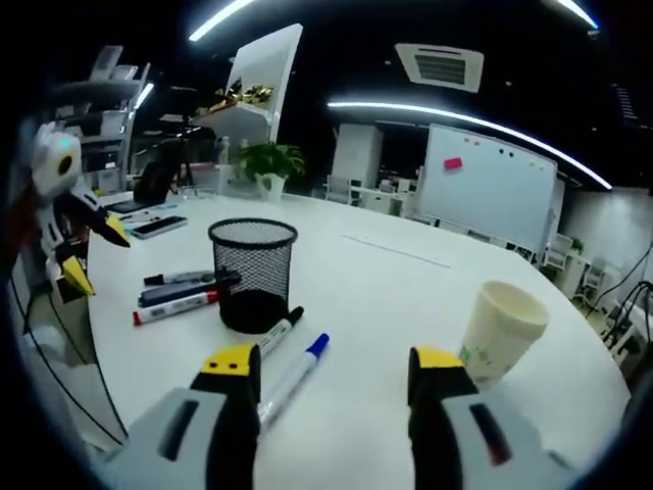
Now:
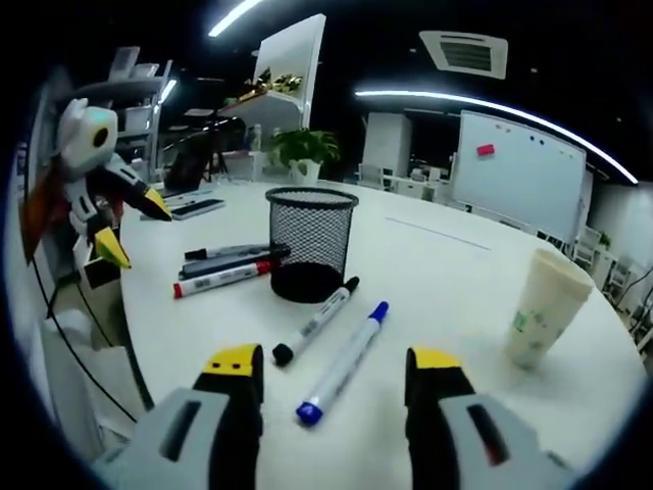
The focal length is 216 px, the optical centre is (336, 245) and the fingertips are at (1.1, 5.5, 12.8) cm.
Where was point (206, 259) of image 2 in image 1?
[163, 285]
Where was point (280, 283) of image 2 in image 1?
[227, 312]
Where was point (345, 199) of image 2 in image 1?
[285, 233]
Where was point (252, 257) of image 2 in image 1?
[204, 285]
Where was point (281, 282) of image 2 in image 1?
[228, 311]
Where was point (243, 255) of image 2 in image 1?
[196, 283]
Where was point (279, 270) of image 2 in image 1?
[228, 298]
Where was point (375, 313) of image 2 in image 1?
[314, 347]
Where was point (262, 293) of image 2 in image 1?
[212, 322]
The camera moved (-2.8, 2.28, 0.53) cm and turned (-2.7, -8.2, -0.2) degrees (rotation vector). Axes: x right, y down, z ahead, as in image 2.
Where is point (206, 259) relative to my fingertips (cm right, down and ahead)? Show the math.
Match in image 1: (163, 285)
Lens distortion: too large to triangulate
Depth by eye: about 22.5 cm
Right of the camera: about -15.6 cm
Down from the camera: about 1.8 cm
Offset = (right, down, depth) - fingertips = (-15.6, 1.8, 22.5) - (1.1, 5.5, 12.8) = (-16.7, -3.7, 9.7) cm
Would closing now pinch that exact spot? no
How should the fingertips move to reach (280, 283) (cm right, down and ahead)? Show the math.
Match in image 1: (227, 312)
Lens distortion: too large to triangulate
Depth by eye: about 19.8 cm
Right of the camera: about -5.3 cm
Down from the camera: about 3.6 cm
Offset = (right, down, depth) - fingertips = (-5.3, 3.6, 19.8) - (1.1, 5.5, 12.8) = (-6.4, -1.9, 7.0) cm
Would closing now pinch that exact spot? no
